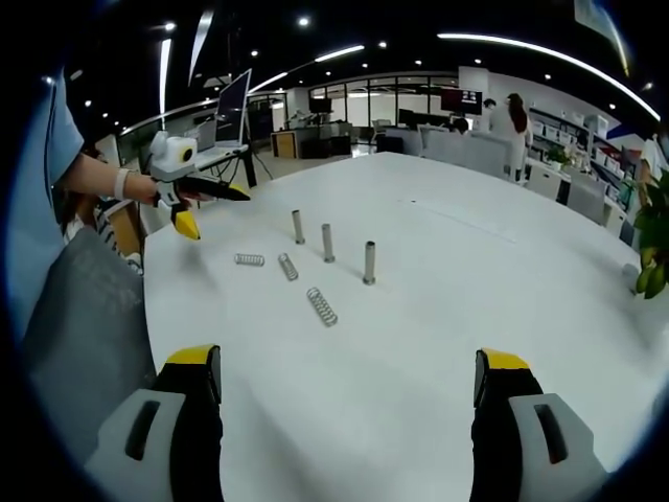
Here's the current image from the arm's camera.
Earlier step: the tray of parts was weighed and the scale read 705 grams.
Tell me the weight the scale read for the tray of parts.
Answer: The scale read 705 grams.
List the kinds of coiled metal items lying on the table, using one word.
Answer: Springs
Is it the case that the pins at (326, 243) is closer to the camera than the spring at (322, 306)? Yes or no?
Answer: No.
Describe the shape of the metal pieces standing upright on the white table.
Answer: They are slim cylinders with a wider flange at the base.
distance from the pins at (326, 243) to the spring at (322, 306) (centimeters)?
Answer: 10 centimeters or so.
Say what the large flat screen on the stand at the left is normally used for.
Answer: Displaying images or information
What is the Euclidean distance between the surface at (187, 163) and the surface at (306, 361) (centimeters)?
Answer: Roughly 34 centimeters.
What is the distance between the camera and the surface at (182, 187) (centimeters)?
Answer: It's 29 centimeters away.
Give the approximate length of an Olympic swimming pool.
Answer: 50 metres
